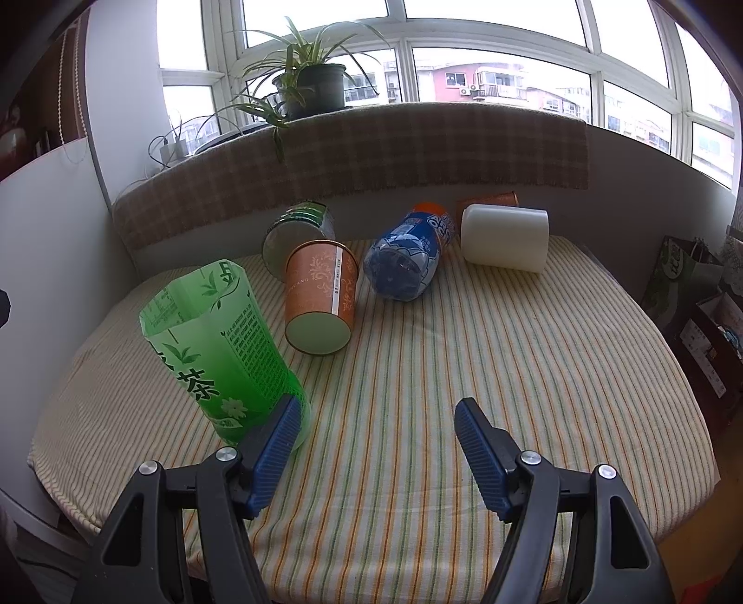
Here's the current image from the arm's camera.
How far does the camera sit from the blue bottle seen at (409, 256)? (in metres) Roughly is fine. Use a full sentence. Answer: The distance between the lens and the blue bottle seen at (409, 256) is 0.24 m.
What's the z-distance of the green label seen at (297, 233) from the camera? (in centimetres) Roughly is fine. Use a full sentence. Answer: The distance from the camera to the green label seen at (297, 233) is 28 cm.
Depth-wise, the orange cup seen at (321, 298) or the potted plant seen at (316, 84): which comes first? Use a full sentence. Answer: In the comparison between the orange cup seen at (321, 298) and the potted plant seen at (316, 84), the closer to the camera is the orange cup.
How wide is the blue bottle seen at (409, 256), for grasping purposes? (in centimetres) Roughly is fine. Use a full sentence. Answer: The blue bottle seen at (409, 256) is approximately 6 cm in width.
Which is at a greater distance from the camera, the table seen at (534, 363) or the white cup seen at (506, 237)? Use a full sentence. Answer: Looking at the table seen at (534, 363) and the white cup seen at (506, 237), the one further back is the white cup.
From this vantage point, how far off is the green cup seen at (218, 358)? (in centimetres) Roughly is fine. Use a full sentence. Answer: From the viewpoint of this photo, the green cup seen at (218, 358) is 11 cm away.
